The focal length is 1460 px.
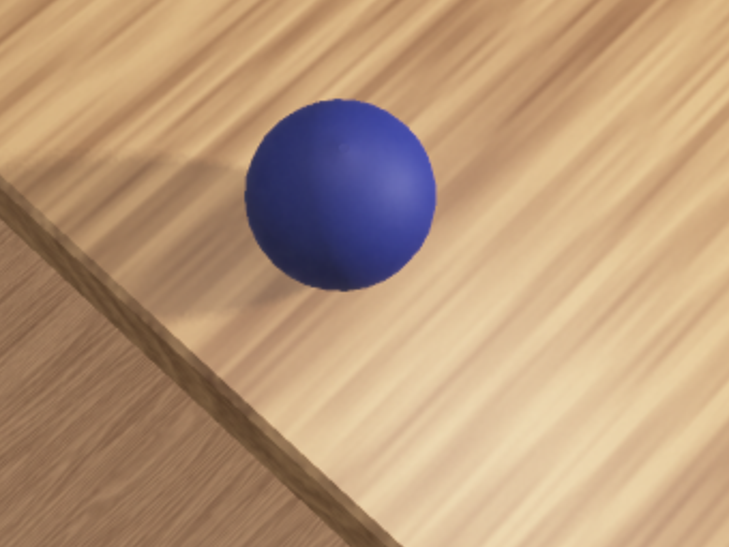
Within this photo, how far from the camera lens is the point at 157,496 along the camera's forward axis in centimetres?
122.0

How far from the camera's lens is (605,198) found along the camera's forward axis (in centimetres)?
35.8

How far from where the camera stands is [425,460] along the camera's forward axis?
32.8 centimetres

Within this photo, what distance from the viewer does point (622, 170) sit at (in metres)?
0.36

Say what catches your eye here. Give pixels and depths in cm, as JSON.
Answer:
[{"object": "ball", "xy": [339, 196], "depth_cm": 30.8}]

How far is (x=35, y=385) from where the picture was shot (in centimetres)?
125.6

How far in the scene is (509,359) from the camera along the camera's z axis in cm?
33.9
